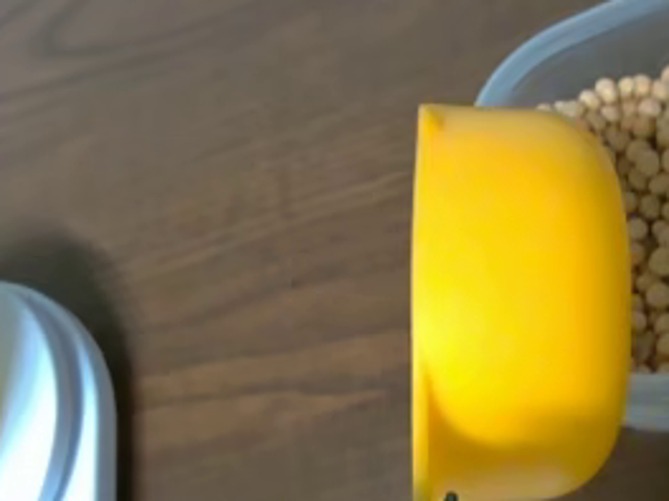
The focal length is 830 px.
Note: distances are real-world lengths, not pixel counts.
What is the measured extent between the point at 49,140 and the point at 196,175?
9.6 centimetres

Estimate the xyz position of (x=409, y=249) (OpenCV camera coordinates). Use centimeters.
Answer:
(2.8, 0.0, 30.1)

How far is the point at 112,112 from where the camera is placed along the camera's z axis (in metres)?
0.405

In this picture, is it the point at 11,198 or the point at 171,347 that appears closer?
the point at 171,347

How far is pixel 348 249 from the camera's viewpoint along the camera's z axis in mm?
312

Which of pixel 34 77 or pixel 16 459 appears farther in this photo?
pixel 34 77

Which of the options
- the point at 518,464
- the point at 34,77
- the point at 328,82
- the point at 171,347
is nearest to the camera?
the point at 518,464

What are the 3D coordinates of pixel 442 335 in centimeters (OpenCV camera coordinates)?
(1.4, 1.1, 10.3)

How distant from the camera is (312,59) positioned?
1.213 feet

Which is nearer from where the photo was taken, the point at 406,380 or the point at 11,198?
the point at 406,380

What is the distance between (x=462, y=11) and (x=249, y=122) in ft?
0.336

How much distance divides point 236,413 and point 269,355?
24 millimetres

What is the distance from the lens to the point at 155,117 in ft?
1.283

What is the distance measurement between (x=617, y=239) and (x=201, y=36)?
32.8cm

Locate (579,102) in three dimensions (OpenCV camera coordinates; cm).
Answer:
(6.9, -4.2, 23.0)

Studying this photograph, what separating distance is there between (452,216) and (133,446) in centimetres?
23.1

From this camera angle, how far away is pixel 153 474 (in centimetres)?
29.8

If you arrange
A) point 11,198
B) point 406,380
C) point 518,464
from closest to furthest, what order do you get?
point 518,464, point 406,380, point 11,198

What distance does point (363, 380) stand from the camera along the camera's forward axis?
0.282 m

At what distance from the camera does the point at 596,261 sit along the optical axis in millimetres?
108

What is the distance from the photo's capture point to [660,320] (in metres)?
0.195

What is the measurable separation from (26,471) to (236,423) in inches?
2.75

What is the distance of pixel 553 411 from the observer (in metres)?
0.104
